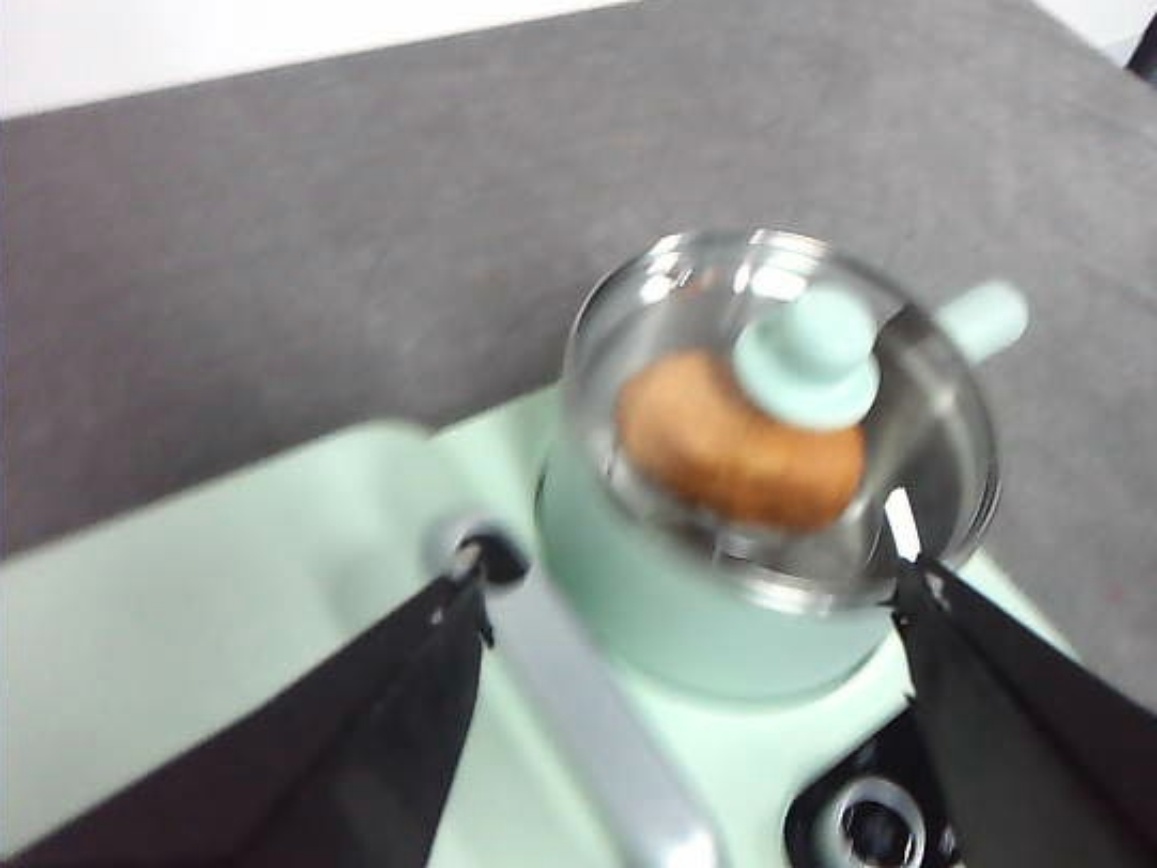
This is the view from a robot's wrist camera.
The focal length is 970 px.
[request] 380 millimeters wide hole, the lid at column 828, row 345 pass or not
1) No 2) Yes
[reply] 2
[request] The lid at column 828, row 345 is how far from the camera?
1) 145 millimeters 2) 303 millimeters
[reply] 2
